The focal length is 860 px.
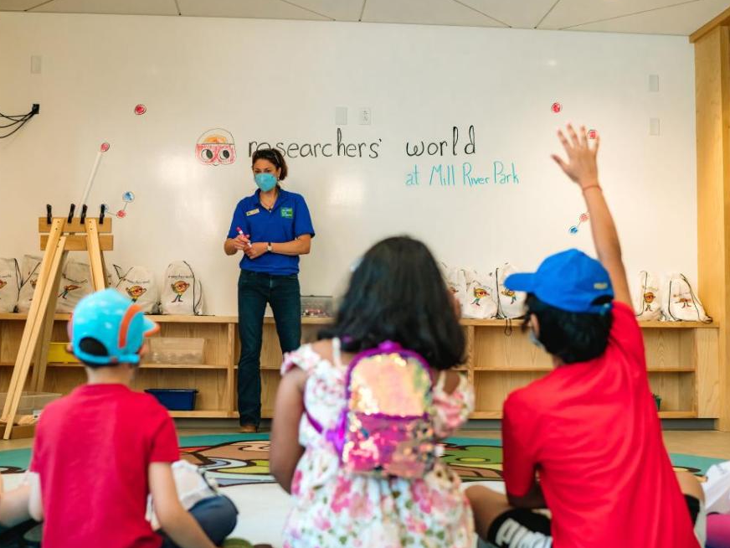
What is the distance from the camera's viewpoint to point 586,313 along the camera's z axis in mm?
1678

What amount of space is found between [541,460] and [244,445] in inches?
112

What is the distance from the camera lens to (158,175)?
551cm

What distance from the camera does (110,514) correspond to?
1611 millimetres

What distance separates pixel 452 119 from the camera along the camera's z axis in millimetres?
5710

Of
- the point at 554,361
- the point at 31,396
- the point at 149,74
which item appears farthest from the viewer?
the point at 149,74

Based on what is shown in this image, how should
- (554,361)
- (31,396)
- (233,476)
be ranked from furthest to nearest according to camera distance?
1. (31,396)
2. (233,476)
3. (554,361)

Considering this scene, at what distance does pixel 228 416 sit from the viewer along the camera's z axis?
5179mm

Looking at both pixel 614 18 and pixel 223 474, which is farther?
pixel 614 18

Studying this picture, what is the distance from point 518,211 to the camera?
5.69 meters

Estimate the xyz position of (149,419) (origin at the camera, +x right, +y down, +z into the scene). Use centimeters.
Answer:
(-41, 28, 164)

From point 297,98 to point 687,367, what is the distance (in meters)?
3.04

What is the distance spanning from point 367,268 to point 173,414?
376 centimetres

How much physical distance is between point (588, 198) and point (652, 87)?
434 cm

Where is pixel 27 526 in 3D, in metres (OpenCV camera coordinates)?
(-0.84, 0.63, 2.15)

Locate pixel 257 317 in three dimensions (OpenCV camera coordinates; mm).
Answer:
(-620, 249, 4978)

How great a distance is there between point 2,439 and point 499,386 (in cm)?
298

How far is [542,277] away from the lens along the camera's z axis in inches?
67.6

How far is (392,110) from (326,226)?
0.88 meters

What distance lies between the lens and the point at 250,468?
3537mm

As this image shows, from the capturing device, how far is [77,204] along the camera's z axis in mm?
5429

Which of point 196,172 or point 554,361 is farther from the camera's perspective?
point 196,172

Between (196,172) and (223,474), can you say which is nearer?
(223,474)
